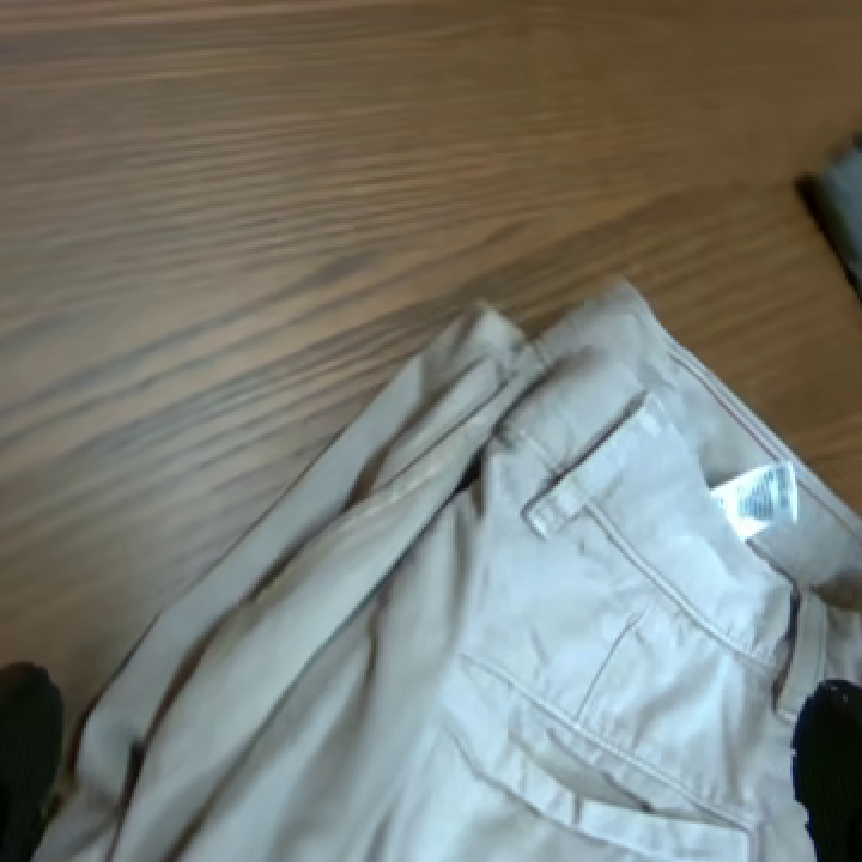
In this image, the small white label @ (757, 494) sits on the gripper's right.
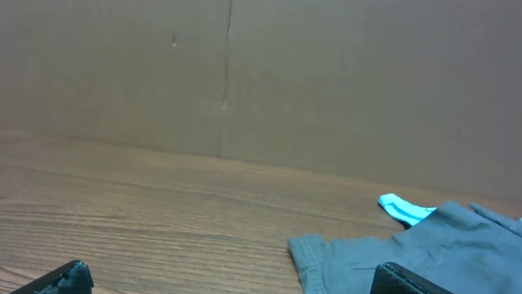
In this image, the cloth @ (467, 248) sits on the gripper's right.
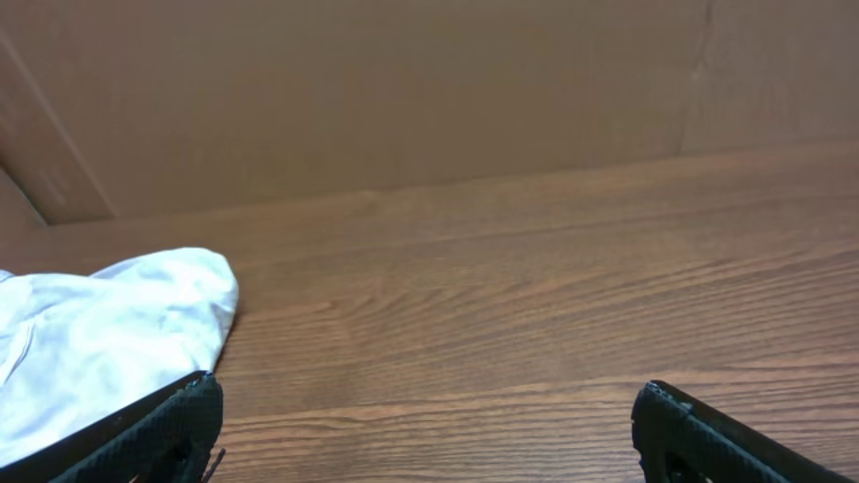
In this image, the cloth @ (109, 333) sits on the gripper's left.
